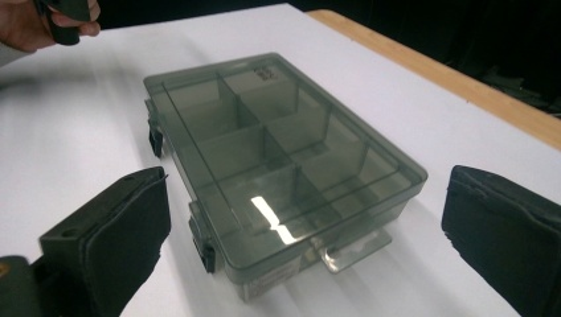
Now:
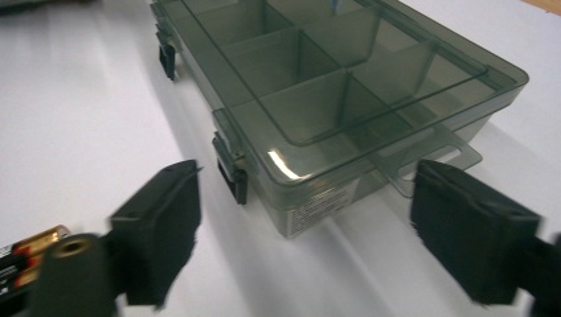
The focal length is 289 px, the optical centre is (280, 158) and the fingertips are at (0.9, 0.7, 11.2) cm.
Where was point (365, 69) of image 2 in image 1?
[311, 164]
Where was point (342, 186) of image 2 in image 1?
[287, 263]
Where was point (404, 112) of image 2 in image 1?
[337, 203]
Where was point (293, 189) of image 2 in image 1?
[245, 270]
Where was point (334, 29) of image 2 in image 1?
[291, 125]
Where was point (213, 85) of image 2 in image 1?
[190, 179]
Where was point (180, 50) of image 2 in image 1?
[166, 140]
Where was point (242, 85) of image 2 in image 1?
[212, 179]
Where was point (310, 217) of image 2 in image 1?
[263, 286]
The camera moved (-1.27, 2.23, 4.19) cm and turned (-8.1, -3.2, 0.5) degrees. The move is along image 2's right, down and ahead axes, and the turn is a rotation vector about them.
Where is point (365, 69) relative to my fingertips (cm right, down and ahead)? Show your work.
In image 1: (311, 164)
Lens distortion: small
With the camera's turn undone = (311, 164) rotated by (8.1, 3.2, -0.5) degrees = (328, 123)
Parallax in y = 123 − 69 = 54 px
Pixels from centre = 123 − 158 = -35 px
Depth = (focal length × move down − pixels from centre × move ahead) / parallax = (289 × 2.23 − (-35) × 4.19) / 54 = (644.47 − (-146.65)) / 54 = 791.12 / 54 = 14.7 cm
Right of the camera = (x − centre x) × depth / focal length = (365 − 280) × 14.7 / 289 = 4.3 cm
Down from the camera = (y − centre y) × depth / focal length = (69 − 158) × 14.7 / 289 = -4.5 cm
Offset = (right, down, depth) − fingertips = (4.3, -4.5, 14.7) − (0.9, 0.7, 11.2) = (3.4, -5.2, 3.5) cm
If I closed now, would that point be between the fingertips? no
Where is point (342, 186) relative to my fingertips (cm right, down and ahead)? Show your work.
In image 1: (287, 263)
Lens distortion: small
With the camera's turn undone = (287, 263) rotated by (8.1, 3.2, -0.5) degrees = (303, 219)
Parallax in x = 303 − 342 = -39 px
Pixels from centre = 303 − 280 = 23 px
Depth = (focal length × move right − pixels from centre × move ahead) / parallax = (289 × (-1.27) − 23 × 4.19) / (-39) = (-367.03 − 96.37) / (-39) = -463.4 / (-39) = 11.9 cm
Right of the camera = (x − centre x) × depth / focal length = (342 − 280) × 11.9 / 289 = 2.6 cm
Down from the camera = (y − centre y) × depth / focal length = (186 − 158) × 11.9 / 289 = 1.2 cm
Offset = (right, down, depth) − fingertips = (2.6, 1.2, 11.9) − (0.9, 0.7, 11.2) = (1.7, 0.5, 0.7) cm
If I closed now, would that point be between the fingertips? yes
